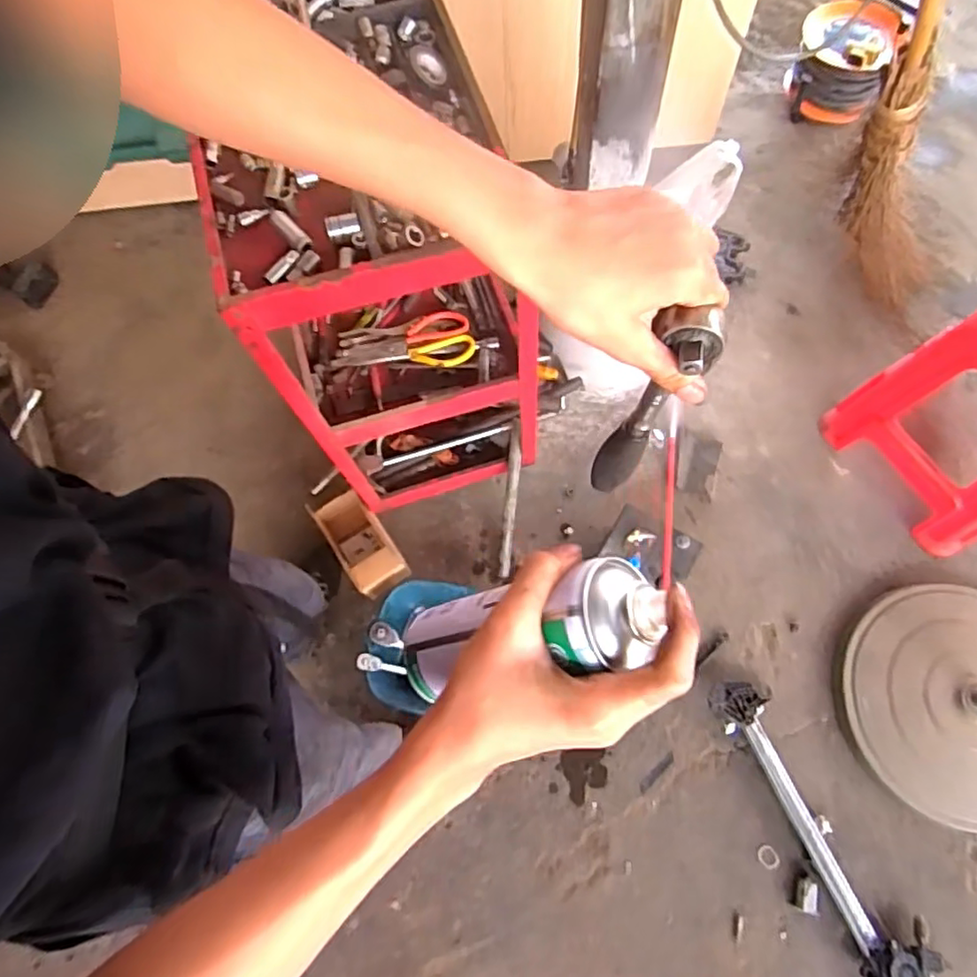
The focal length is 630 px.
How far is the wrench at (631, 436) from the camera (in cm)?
43.6
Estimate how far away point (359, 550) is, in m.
1.29
